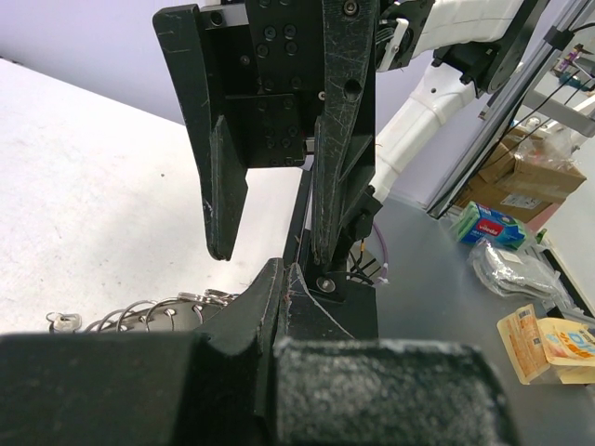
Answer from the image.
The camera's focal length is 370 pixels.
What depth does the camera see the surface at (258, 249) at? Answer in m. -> Looks like 0.579m.
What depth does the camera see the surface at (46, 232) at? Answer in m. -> Looks like 0.468m.
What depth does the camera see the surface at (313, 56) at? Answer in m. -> Looks like 0.175m.
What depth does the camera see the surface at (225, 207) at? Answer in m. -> Looks like 0.184m.
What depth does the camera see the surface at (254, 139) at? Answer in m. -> Looks like 0.206m.
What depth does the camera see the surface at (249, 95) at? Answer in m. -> Looks like 0.191m.
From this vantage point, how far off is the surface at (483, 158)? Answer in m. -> 0.763m from the camera.
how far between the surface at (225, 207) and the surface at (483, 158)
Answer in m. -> I'd say 0.735m.
